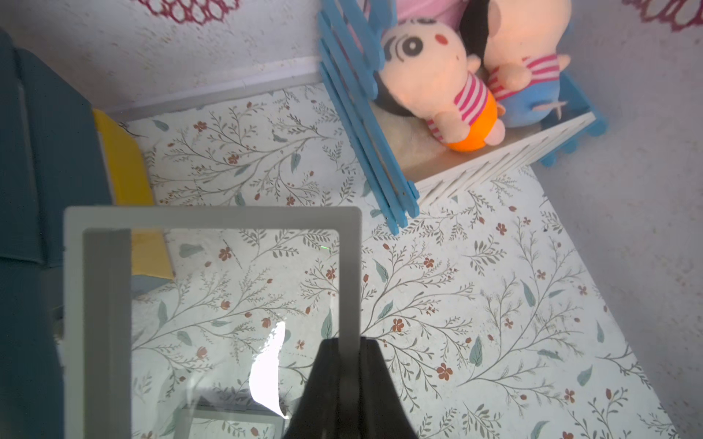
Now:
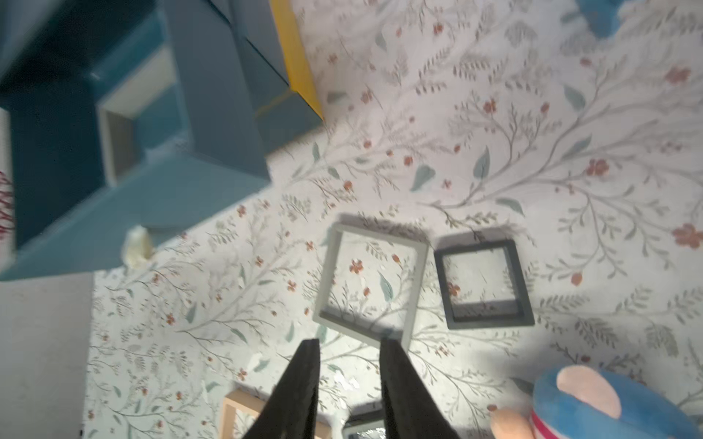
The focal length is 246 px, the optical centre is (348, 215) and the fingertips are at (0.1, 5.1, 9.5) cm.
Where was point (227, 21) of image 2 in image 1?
[34, 262]
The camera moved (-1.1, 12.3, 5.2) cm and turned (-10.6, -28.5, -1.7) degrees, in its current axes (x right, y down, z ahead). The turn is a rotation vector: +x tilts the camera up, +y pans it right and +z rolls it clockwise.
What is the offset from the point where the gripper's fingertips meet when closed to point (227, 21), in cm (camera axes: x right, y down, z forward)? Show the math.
In image 1: (34, 262)
Lens distortion: small, but non-square pixels can throw off triangulation
Depth ≈ 18.7 cm
Right of the camera ≈ -9.3 cm
Down from the camera ≈ -13.8 cm
From the fingertips = (right, down, depth) - fingertips = (-9.3, -13.8, 18.7) - (0.1, 5.1, 9.5) = (-9.4, -18.9, 9.2) cm
Between the fingers? no
